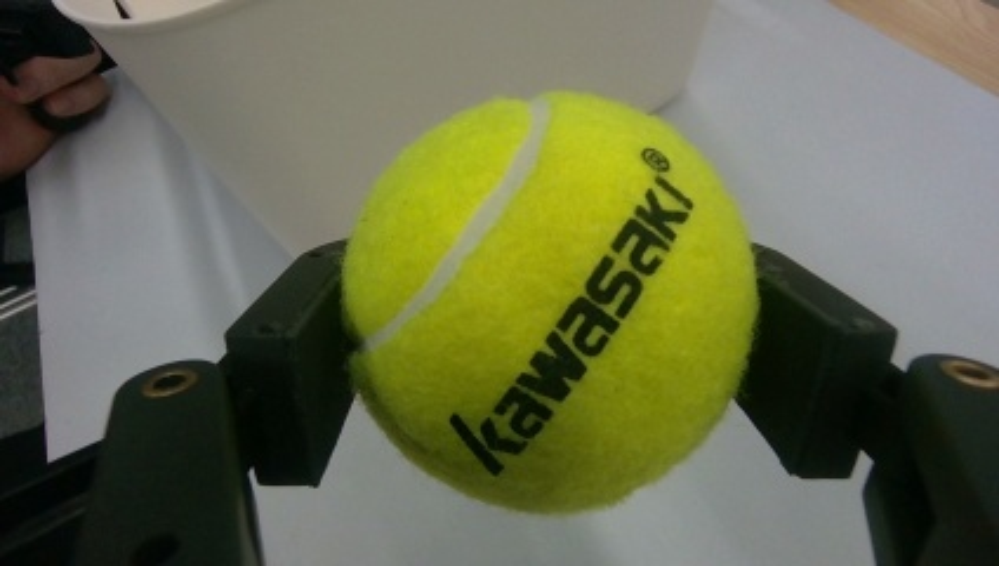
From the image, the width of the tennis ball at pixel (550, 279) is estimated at 6.2 cm.
